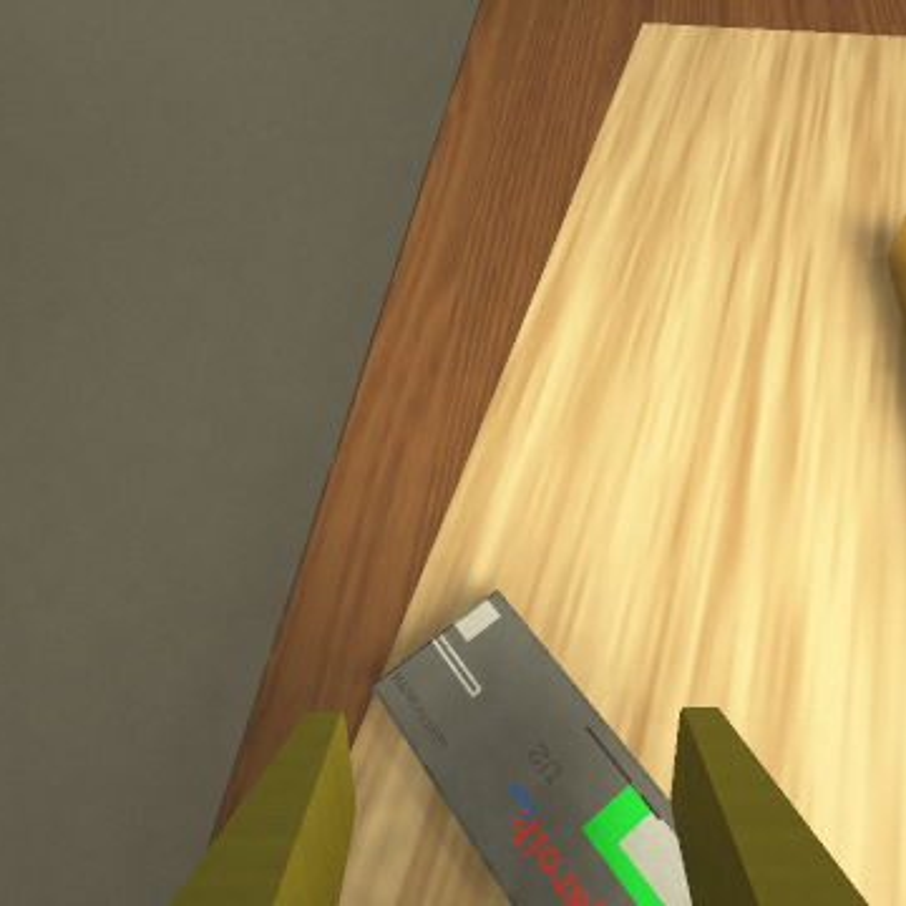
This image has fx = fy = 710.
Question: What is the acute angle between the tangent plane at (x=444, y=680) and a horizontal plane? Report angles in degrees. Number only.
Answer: 0

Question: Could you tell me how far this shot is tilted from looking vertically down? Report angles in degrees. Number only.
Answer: 34

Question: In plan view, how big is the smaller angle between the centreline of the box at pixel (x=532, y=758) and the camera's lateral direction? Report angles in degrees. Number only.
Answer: 55

